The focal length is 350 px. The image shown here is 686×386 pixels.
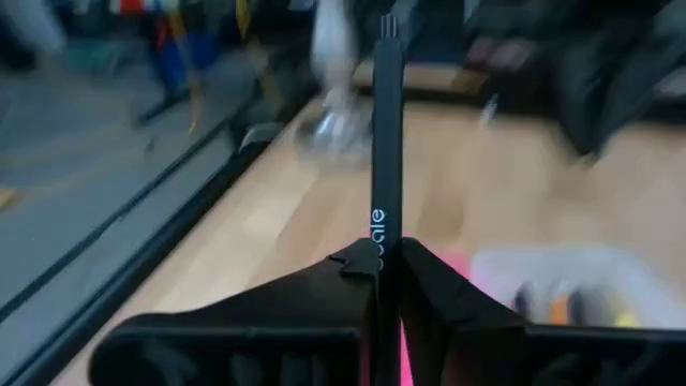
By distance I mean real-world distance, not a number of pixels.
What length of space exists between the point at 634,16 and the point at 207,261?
1.322ft

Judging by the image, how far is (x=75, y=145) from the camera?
254.3cm

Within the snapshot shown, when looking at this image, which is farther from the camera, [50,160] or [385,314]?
[50,160]

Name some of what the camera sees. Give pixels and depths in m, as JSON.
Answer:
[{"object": "printed lettering", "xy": [377, 238], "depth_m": 0.097}, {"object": "black pen", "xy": [387, 139], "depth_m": 0.101}]

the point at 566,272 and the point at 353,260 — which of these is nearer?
the point at 353,260

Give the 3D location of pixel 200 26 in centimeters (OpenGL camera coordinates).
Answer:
(-137.7, 162.0, -326.8)

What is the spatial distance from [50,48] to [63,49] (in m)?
0.114

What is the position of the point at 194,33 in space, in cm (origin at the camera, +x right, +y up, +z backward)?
(-142.0, 153.0, -322.9)

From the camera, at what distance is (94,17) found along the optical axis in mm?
2417

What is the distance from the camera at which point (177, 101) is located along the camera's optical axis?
3.084 metres

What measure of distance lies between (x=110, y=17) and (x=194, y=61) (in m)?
0.934

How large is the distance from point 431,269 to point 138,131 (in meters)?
3.100

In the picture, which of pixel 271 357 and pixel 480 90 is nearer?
pixel 271 357

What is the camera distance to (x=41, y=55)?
3.890m

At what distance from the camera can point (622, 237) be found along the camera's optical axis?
13.44 inches

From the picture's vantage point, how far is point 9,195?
207.6 cm

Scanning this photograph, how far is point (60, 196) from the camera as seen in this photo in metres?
2.049

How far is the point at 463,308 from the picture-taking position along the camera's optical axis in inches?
2.55
